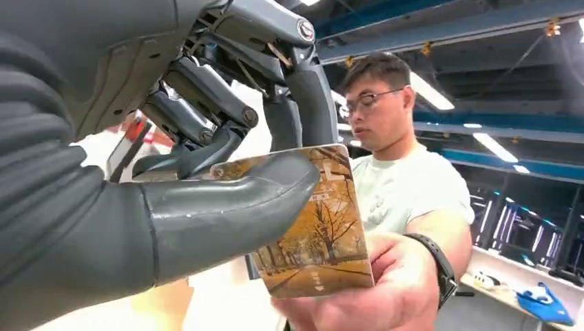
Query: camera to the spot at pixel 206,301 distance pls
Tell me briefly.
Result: It's roughly 19.7 inches from the lens.
